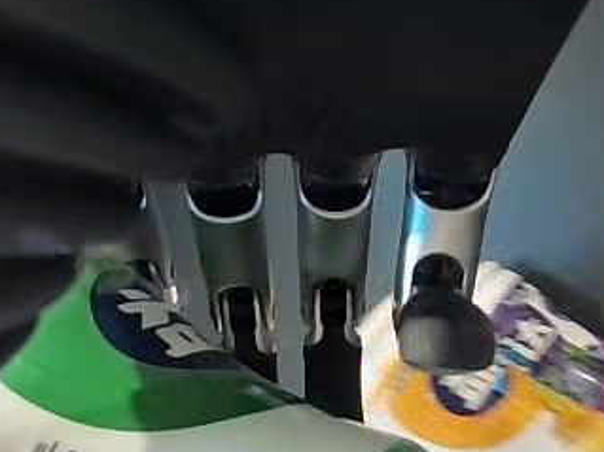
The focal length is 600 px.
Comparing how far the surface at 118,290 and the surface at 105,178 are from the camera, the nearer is the surface at 105,178.
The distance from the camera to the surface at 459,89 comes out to 3.1 in.
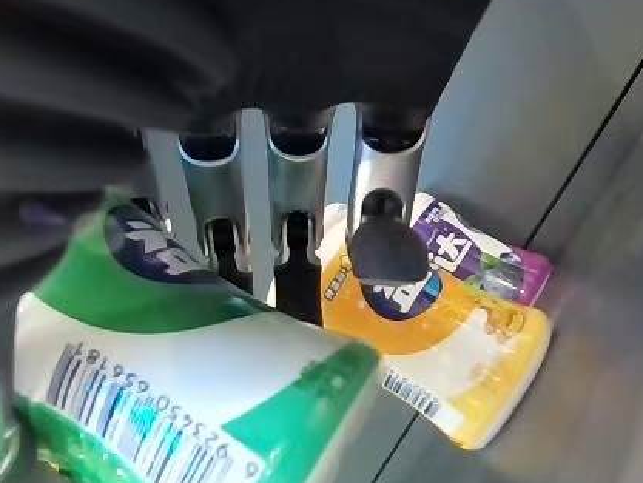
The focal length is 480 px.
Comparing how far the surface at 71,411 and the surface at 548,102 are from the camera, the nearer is the surface at 71,411.
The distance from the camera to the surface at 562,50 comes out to 10.9 in.
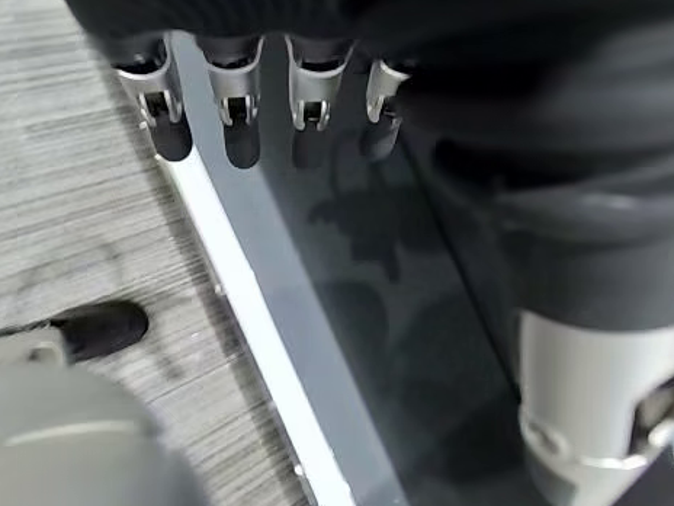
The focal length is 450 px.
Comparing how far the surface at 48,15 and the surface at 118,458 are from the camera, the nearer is the surface at 118,458.
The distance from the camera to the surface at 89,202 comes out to 23.2 in.
